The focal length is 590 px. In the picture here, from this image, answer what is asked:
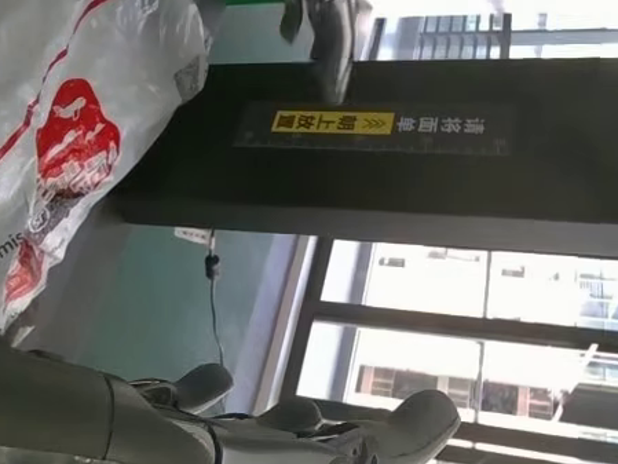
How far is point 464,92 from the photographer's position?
434 mm

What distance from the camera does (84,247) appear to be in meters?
0.437

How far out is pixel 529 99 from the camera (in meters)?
0.417

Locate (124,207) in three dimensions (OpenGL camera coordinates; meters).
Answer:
(-0.147, 0.019, -0.472)

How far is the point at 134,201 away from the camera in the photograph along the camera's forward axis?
0.462 metres

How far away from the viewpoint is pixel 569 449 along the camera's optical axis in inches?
101.95

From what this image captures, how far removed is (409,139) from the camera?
423mm

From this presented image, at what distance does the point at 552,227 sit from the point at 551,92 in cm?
10.5

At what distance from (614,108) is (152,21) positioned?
30.9cm

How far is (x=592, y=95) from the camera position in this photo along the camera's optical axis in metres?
0.405

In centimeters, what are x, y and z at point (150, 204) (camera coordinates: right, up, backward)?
(-12.3, 2.1, -46.0)

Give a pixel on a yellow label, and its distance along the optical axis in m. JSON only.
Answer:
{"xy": [332, 123], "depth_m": 0.448}

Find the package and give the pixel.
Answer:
[50,132]

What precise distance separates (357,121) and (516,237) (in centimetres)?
14.2

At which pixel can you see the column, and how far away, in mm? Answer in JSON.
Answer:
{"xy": [545, 148], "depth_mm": 393}

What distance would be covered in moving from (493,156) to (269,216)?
16.0cm

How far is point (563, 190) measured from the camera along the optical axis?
0.373 metres
